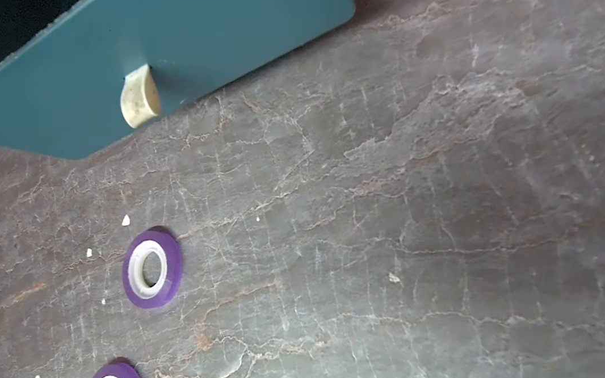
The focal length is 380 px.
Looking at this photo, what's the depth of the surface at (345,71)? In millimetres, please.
244
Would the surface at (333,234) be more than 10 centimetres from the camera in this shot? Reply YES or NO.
YES
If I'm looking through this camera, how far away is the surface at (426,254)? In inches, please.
8.0
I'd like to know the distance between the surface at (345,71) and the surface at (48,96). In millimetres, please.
161
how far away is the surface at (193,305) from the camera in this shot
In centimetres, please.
26.5
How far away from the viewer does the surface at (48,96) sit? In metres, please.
0.168
